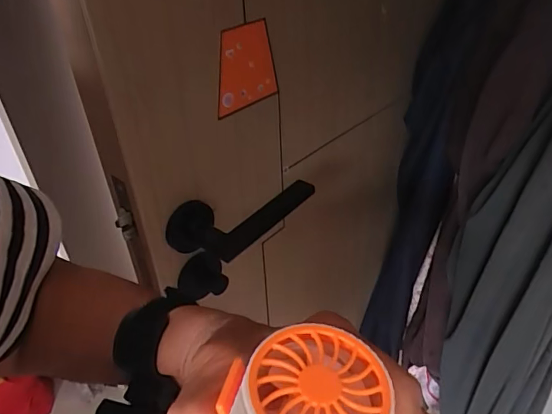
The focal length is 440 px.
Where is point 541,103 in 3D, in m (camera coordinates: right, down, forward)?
(0.219, -0.085, 0.362)

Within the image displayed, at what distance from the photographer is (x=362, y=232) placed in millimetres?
730

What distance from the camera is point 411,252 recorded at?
0.677 meters

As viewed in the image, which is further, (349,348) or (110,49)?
(110,49)

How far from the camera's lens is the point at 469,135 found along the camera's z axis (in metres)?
0.458

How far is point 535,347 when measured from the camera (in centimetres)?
40.9

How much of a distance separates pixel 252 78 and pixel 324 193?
0.259m

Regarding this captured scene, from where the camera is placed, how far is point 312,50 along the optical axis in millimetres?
697

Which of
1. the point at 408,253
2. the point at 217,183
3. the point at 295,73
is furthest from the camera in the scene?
the point at 295,73

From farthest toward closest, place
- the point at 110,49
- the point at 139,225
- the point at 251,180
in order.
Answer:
the point at 251,180
the point at 139,225
the point at 110,49

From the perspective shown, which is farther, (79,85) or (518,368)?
(518,368)

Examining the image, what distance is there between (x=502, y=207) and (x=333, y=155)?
0.253m

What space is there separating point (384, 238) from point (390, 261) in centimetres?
4.3

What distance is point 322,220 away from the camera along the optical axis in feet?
2.192

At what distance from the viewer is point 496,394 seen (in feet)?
1.491

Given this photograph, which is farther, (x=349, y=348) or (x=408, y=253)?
(x=408, y=253)

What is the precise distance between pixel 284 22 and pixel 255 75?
0.243 m

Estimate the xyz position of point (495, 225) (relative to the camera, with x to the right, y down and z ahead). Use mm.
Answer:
(195, 16, 390)

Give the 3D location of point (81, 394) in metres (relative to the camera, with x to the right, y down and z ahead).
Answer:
(-0.599, 0.575, 1.350)

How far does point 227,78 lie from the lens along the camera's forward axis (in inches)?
15.55

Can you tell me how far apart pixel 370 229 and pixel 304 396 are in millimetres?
610

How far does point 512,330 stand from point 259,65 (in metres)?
0.349

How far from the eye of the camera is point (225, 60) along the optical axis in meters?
0.388
